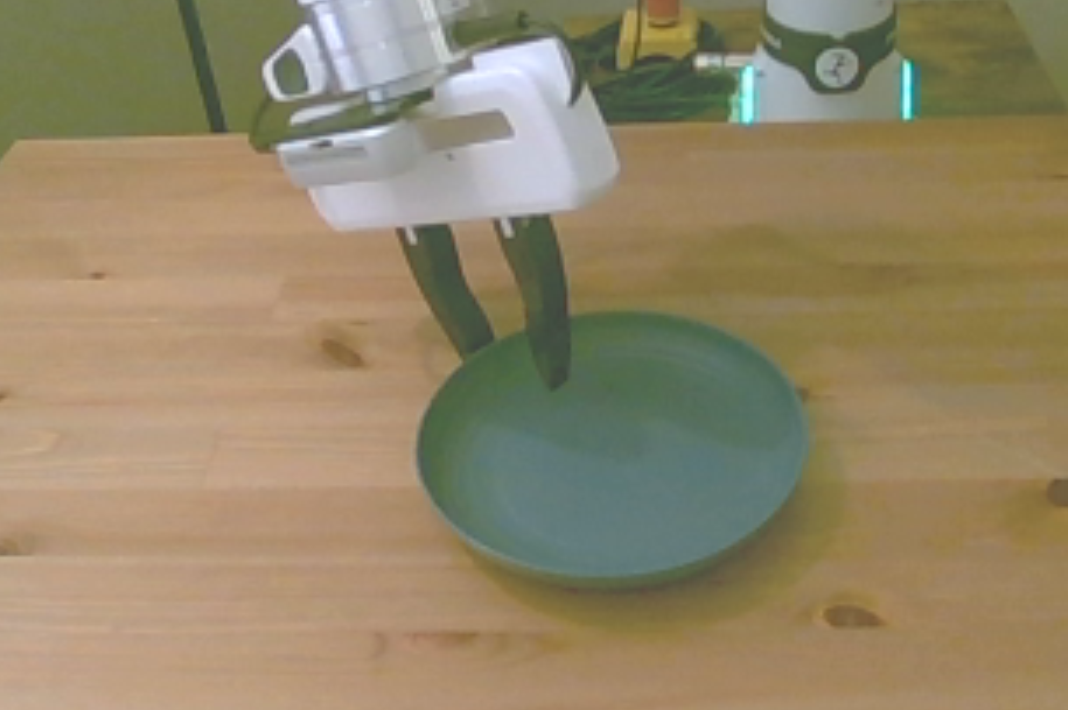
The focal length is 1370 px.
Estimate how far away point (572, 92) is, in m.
0.634
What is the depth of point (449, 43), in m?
0.654
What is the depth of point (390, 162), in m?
0.706
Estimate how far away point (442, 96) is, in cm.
66.0
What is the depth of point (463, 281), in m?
0.750
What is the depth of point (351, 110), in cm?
70.1
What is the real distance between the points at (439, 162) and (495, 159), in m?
0.040
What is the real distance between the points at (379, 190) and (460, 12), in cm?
11.6
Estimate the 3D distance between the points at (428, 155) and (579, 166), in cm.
9.2
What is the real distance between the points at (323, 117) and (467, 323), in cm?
13.6
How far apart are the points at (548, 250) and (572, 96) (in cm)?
9.2
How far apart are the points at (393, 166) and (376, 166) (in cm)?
1.4
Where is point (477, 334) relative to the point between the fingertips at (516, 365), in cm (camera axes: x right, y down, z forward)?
-2.3, -1.6, 1.8
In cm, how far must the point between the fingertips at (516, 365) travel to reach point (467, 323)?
3.7
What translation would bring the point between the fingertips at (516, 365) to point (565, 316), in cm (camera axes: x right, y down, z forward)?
2.8, -2.8, -2.9
